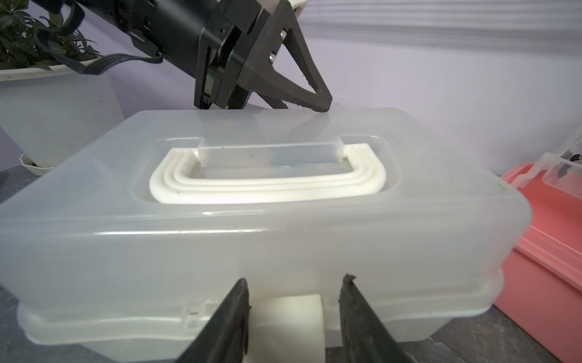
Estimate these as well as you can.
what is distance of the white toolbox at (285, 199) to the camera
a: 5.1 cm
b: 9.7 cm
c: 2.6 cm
b: 9.7 cm
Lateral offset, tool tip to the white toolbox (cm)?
Left by 0.3 cm.
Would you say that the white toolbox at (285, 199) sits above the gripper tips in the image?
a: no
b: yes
b: yes
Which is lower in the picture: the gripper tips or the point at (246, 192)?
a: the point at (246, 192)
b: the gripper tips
b: the gripper tips
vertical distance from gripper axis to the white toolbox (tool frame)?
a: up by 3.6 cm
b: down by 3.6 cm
a: up by 3.6 cm
